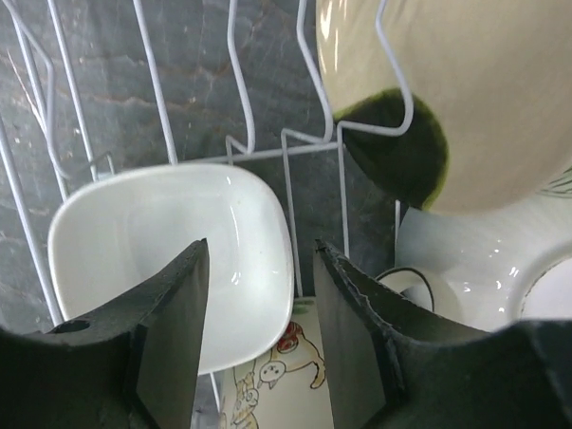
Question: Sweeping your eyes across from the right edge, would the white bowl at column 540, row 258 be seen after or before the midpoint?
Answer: before

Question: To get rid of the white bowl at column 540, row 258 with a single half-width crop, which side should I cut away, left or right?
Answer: right

